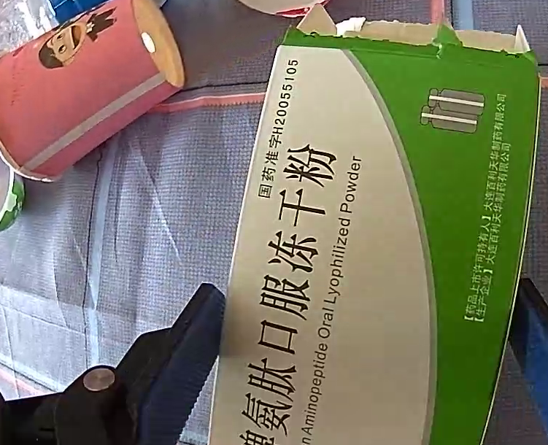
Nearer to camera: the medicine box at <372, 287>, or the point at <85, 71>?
medicine box at <372, 287>
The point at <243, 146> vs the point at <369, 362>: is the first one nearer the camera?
No.
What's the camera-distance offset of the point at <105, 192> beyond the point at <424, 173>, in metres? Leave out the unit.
0.119
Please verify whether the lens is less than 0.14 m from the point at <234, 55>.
No.
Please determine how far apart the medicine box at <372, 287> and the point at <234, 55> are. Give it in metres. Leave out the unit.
0.141
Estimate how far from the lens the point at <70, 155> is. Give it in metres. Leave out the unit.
0.199
